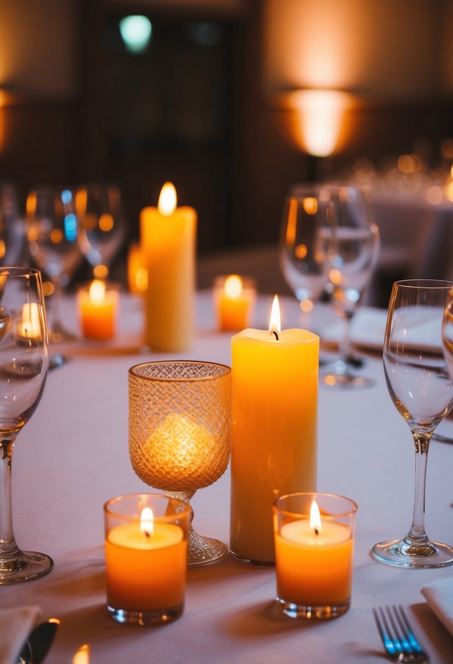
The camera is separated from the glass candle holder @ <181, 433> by 92 centimeters.
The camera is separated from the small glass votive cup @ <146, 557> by 84 centimeters.
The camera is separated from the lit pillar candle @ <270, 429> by 92 centimeters.
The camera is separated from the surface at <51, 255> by 157 centimeters.
